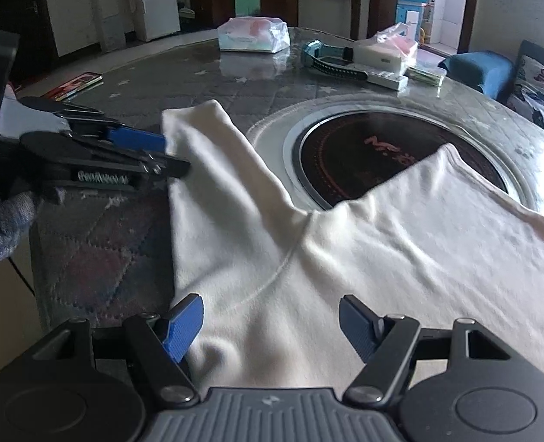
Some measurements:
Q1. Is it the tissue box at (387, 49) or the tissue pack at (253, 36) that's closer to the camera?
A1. the tissue box

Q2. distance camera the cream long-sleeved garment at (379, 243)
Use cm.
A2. approximately 21.9 centimetres

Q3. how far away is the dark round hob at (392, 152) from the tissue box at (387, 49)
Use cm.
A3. approximately 24.8 centimetres

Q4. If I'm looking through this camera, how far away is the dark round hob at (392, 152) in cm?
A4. approximately 31.7 centimetres

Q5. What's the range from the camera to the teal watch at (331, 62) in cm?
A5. approximately 48.5 centimetres

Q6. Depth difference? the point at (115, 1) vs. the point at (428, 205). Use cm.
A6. approximately 271.3 centimetres

